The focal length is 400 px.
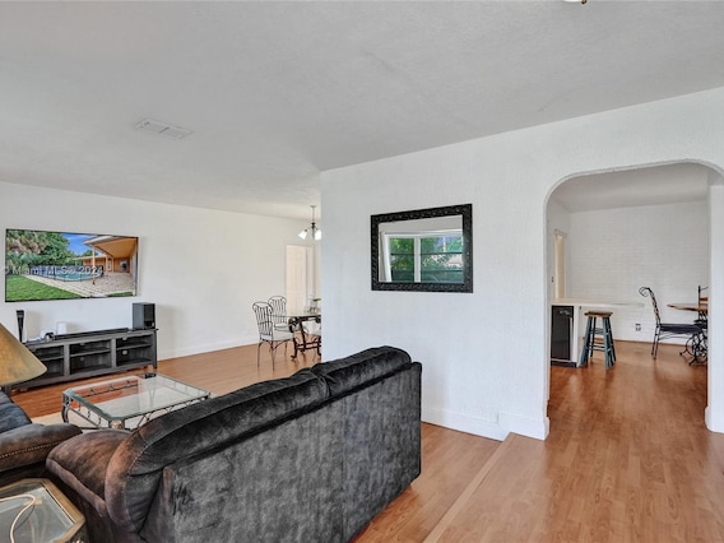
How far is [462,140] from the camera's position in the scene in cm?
345

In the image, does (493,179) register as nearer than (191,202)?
Yes

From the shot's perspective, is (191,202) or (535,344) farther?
(191,202)

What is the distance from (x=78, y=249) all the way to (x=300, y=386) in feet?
16.8

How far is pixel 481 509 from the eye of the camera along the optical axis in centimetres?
224

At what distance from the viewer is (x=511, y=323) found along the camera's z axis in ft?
10.6

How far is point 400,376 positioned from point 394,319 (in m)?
1.61

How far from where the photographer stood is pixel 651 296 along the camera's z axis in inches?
250

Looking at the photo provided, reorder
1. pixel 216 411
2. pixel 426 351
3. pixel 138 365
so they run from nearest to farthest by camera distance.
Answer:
pixel 216 411, pixel 426 351, pixel 138 365

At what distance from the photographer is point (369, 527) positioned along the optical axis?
2.14m

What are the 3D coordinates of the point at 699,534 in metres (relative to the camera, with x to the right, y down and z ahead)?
(1.66, 1.29, 2.01)

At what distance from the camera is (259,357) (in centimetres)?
621

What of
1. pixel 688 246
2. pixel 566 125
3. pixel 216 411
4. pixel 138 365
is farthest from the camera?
pixel 688 246

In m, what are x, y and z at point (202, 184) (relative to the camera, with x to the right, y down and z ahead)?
(-2.02, -1.10, 4.92)

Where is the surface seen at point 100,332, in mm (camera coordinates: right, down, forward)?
(-3573, 826, 5280)

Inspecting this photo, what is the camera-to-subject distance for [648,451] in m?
2.90

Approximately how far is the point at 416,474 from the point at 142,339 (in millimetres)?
4727

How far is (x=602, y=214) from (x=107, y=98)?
25.8 ft

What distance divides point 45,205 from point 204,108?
382cm

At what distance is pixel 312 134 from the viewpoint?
3210 mm

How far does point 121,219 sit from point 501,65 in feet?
18.4

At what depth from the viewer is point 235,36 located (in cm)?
187

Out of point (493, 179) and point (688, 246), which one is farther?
point (688, 246)
